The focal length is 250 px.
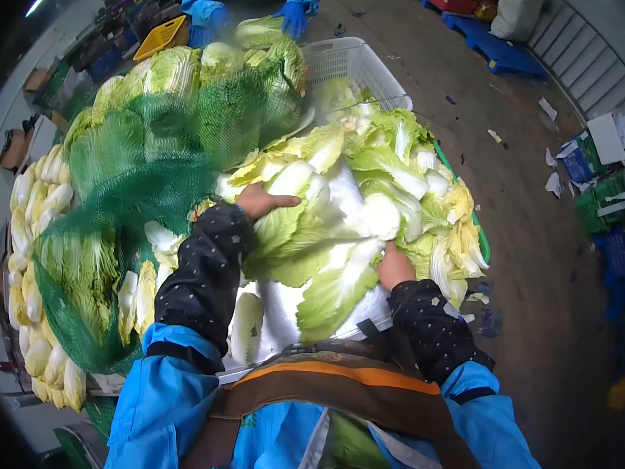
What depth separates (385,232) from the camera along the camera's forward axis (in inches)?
20.16

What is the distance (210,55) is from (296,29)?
0.968 feet

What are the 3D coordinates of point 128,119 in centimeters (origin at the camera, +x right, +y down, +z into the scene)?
(-45.2, -26.5, 42.6)

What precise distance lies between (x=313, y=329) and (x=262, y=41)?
0.87 m

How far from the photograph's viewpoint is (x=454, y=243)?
73.4 centimetres

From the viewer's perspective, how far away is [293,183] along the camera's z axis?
46.0 cm

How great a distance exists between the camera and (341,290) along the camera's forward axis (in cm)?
50.7

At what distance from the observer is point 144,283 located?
52.8 cm

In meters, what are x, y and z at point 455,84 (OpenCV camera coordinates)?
(1.249, -1.369, 1.667)

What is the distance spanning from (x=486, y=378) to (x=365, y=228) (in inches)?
15.18

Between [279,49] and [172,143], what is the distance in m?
0.34

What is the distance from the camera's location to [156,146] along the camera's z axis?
1.588 ft

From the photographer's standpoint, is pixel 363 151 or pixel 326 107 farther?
pixel 326 107

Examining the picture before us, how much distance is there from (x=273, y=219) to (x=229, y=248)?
11.9 centimetres

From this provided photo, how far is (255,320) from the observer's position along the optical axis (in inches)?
20.32

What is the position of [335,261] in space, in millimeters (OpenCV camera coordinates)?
(50, 58, 533)

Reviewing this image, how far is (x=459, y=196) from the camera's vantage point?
27.53 inches

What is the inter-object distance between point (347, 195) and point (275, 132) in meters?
0.23

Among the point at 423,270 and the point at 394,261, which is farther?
the point at 423,270

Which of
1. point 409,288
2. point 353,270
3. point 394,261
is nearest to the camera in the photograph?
point 409,288

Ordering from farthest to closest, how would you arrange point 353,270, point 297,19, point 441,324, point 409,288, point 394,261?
1. point 297,19
2. point 353,270
3. point 394,261
4. point 409,288
5. point 441,324

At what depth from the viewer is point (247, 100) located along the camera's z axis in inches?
17.76

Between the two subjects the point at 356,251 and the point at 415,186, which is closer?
the point at 356,251
